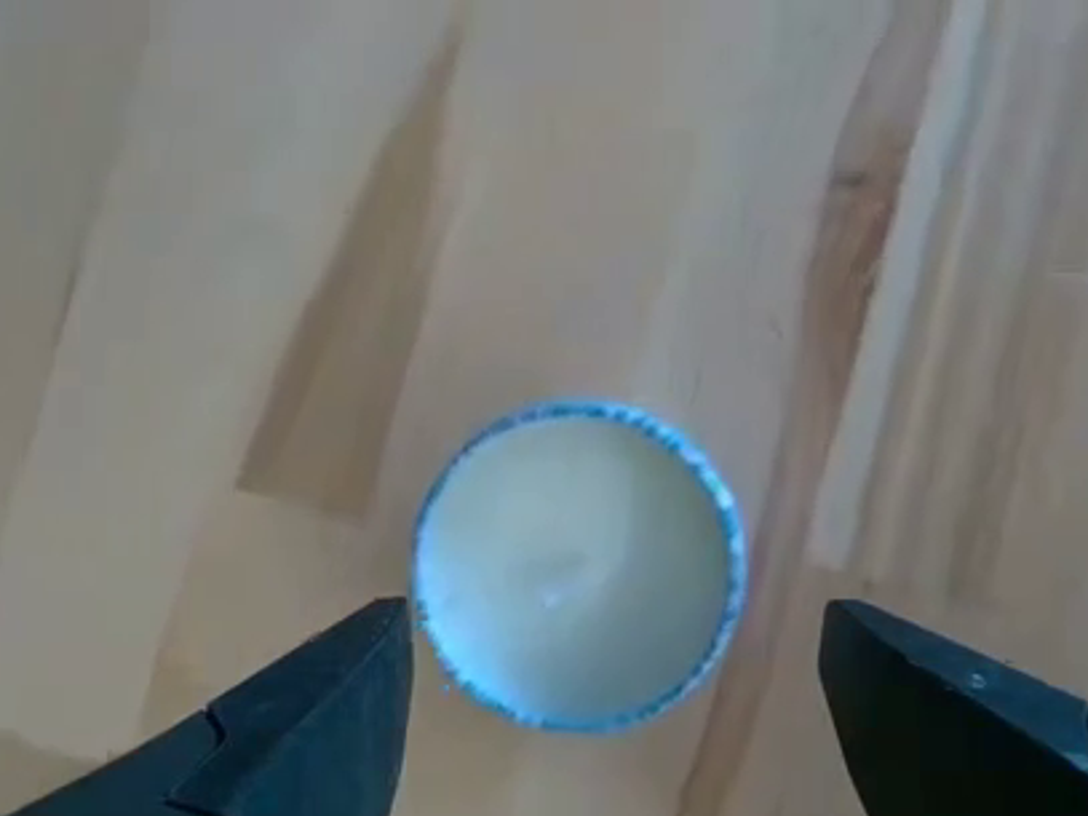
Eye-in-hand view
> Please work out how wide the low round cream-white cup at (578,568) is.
about 5.9 centimetres
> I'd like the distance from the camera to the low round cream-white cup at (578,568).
about 16.0 centimetres
